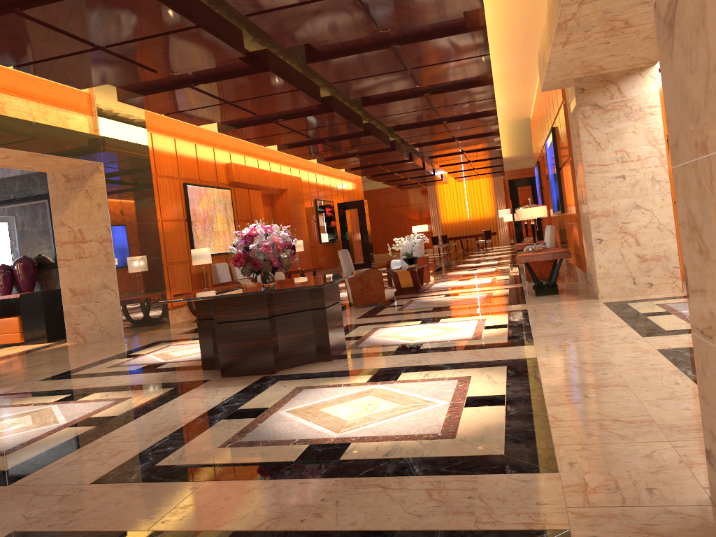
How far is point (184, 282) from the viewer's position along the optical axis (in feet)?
38.0

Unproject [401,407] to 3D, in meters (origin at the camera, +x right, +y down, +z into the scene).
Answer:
(0.27, 1.03, 3.88)

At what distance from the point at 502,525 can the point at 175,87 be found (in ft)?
23.3

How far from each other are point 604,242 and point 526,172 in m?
24.8

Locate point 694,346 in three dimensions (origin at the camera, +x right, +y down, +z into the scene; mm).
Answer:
(1202, 367, 2213)

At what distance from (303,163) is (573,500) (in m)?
17.5

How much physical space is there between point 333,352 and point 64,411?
2.29 m

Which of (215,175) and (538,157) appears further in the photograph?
(538,157)

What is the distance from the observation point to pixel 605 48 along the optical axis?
20.9ft

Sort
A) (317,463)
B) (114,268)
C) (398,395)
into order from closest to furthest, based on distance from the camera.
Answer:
1. (317,463)
2. (398,395)
3. (114,268)

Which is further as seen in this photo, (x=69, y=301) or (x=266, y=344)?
(x=69, y=301)

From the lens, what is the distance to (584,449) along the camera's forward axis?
2828mm

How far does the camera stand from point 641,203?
7460 millimetres

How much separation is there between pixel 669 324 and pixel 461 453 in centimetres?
346

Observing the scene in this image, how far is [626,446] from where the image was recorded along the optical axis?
2802 mm

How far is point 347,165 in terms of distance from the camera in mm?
17886

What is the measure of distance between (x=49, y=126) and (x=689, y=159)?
8.50 metres

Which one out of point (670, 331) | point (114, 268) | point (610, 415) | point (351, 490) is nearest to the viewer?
point (351, 490)

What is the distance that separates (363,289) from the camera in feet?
32.4

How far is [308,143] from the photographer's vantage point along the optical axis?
44.7ft

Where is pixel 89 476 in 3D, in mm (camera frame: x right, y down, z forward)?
(-1417, 1230, 3273)

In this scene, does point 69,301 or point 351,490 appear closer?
point 351,490

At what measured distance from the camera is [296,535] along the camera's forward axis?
231 cm
